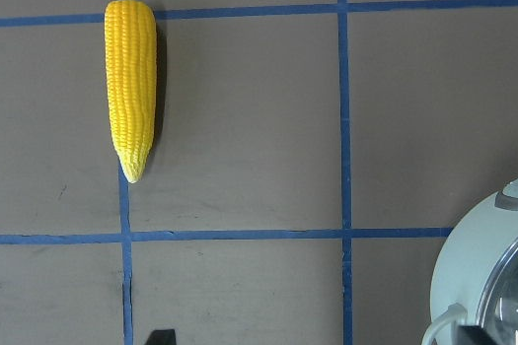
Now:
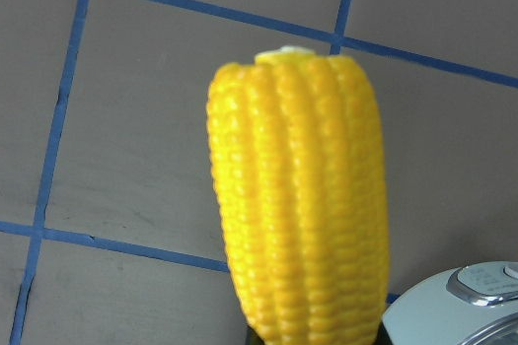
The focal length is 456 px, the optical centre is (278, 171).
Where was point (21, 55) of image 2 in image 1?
[81, 93]
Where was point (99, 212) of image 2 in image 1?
[172, 209]
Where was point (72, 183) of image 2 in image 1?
[145, 190]
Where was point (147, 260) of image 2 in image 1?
[221, 242]
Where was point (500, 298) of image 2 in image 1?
out of view
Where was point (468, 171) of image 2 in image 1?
[496, 96]
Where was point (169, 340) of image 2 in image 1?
[255, 308]
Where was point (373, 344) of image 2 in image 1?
on the gripper
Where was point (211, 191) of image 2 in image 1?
[262, 170]
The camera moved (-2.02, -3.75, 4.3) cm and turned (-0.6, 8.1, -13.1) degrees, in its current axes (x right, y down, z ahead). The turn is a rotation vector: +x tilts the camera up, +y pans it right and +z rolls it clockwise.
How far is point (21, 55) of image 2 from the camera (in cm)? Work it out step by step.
Same point in image 1: (81, 93)
Lens distortion: small
With the camera's turn undone = (81, 93) rotated by (0.6, -8.1, 13.1) degrees = (25, 29)
Shift in y = 29 - 55 = -26 px
Pixels from centre = 29 - 171 = -142 px
Depth = (focal length · move down - pixels from centre · move ahead) / shift = (456 · (-3.75) - (-142) · 4.3) / (-26) = (-1710 - (-610.6)) / (-26) = -1099.4 / (-26) = 42.3 cm
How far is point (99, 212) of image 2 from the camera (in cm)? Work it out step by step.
Same point in image 1: (172, 209)
Lens distortion: small
With the camera's turn undone = (172, 209) rotated by (0.6, -8.1, 13.1) degrees = (96, 172)
Shift in y = 172 - 212 = -40 px
Pixels from centre = 172 - 171 = 1 px
Depth = (focal length · move down - pixels from centre · move ahead) / shift = (456 · (-3.75) - 1 · 4.3) / (-40) = (-1710 - 4.3) / (-40) = -1714.3 / (-40) = 42.9 cm
